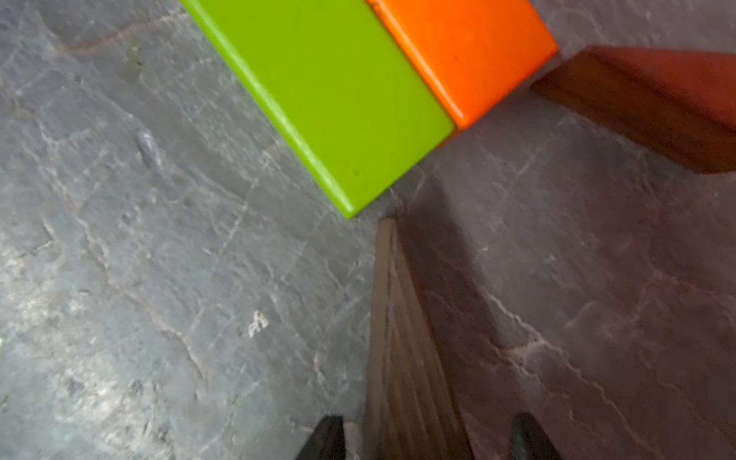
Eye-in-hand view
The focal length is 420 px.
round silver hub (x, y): no round silver hub in this image
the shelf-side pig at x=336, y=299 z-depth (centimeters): no shelf-side pig visible
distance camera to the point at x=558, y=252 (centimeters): 12.0
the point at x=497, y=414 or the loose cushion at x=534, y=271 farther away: not in view
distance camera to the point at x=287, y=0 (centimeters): 8.4
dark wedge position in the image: x=408, y=346
